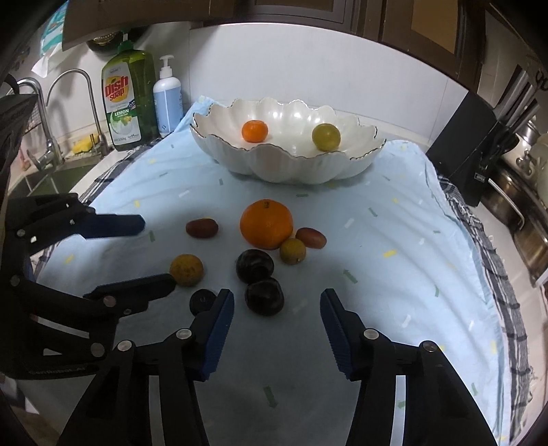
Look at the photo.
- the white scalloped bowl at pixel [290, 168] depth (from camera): 20.4 centimeters
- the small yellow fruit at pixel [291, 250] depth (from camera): 17.1 centimeters
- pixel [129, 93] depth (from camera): 25.8 centimeters
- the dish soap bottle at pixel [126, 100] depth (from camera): 26.4 centimeters
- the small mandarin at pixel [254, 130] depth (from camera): 31.6 centimeters
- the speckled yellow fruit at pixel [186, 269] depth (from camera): 14.7 centimeters
